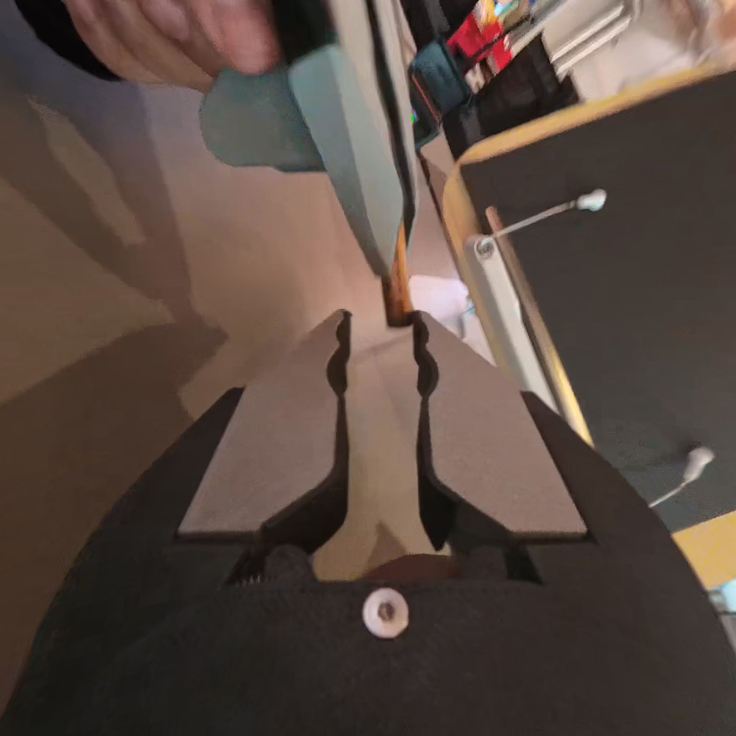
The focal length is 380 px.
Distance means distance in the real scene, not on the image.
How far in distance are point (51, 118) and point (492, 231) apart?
0.23 metres

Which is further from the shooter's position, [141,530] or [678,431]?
[678,431]

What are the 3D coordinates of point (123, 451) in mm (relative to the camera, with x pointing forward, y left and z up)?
(138, 84, -28)

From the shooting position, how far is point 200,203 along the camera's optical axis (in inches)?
7.56

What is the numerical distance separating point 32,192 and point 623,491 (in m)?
0.20

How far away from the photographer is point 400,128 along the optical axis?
12.5cm

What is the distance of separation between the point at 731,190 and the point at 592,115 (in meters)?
0.11

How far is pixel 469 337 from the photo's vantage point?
410 millimetres

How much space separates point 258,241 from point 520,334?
0.17 m

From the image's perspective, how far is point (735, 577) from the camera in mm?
251

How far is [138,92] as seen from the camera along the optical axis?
182 millimetres

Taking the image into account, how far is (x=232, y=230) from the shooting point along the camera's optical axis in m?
0.20

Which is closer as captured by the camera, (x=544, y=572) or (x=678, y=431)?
(x=544, y=572)

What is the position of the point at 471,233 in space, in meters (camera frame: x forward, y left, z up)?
(0.260, -0.074, 0.096)

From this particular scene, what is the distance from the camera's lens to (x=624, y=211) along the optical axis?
250 millimetres

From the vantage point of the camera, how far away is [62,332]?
5.23 inches

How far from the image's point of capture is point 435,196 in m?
0.50

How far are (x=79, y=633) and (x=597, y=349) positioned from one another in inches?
11.13

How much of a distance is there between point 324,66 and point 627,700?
0.416 feet

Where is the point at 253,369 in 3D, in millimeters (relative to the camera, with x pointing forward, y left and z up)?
(189, 55, 1)
